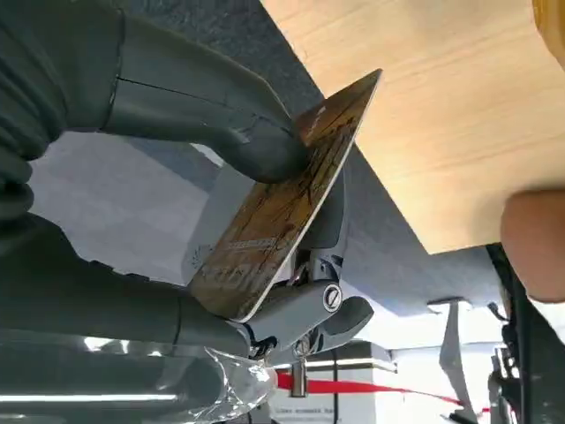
| dist the spot at (x=383, y=108) to the spot at (x=457, y=23) (centimeters) | 8 |
| the spot at (x=473, y=102) to the spot at (x=315, y=56) straight line (centimeters) | 13 |
| the spot at (x=402, y=118) depth (from camera) (centimeters) | 32 |
